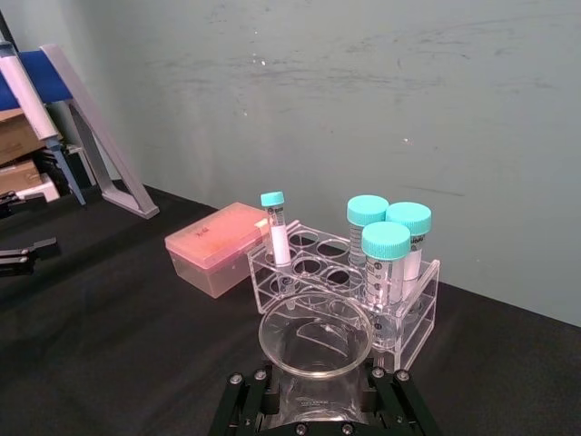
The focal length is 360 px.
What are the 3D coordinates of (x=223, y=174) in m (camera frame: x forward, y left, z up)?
(1.029, 0.190, 0.126)

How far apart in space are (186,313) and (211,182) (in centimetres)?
74.2

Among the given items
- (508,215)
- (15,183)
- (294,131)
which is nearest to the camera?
(508,215)

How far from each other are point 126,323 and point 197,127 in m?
0.73

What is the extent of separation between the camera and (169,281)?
43.9 centimetres

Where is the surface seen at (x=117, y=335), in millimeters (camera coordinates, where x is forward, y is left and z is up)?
(369, 179, -121)

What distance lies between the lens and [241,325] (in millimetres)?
361

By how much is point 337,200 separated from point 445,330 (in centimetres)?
49.6

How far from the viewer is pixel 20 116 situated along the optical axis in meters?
1.56

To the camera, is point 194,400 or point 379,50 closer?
point 194,400

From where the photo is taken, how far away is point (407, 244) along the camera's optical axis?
0.24 m

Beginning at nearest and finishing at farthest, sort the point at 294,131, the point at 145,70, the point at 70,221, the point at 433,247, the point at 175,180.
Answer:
the point at 70,221 → the point at 433,247 → the point at 294,131 → the point at 145,70 → the point at 175,180

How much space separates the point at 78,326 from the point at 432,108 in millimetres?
582

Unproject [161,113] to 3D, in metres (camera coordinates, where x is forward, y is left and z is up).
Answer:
(1.094, 0.396, 0.322)

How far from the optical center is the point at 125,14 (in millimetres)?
988

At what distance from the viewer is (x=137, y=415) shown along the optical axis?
29.0 centimetres

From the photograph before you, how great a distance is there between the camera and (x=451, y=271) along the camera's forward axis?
68.9cm

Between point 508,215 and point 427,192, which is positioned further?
point 427,192

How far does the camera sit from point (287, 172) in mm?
857

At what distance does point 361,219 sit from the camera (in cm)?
28.5

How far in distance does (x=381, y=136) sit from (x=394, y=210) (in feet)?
1.36

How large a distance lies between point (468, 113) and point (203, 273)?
0.46 metres

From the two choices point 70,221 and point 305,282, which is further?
point 70,221
